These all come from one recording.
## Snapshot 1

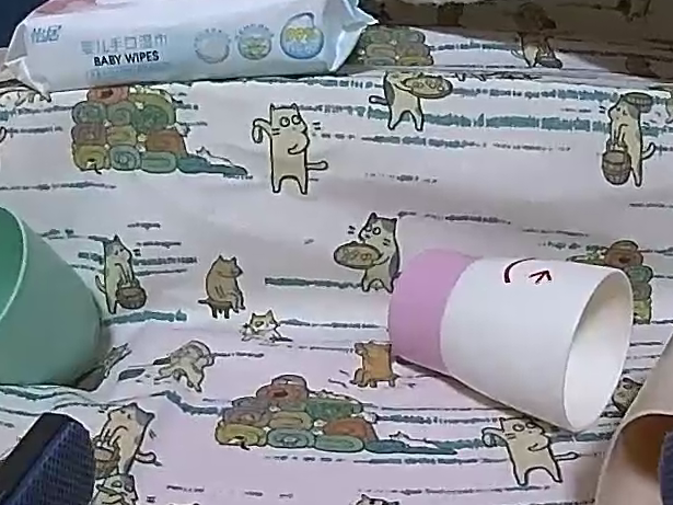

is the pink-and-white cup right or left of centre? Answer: Right.
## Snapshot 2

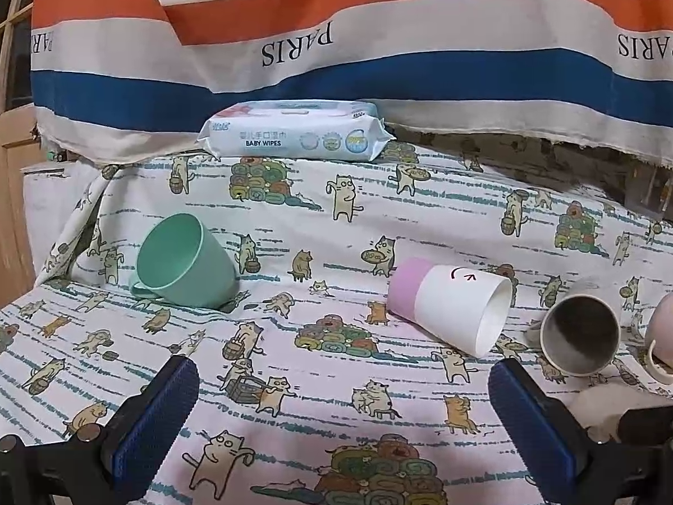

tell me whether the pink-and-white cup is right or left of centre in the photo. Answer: Right.
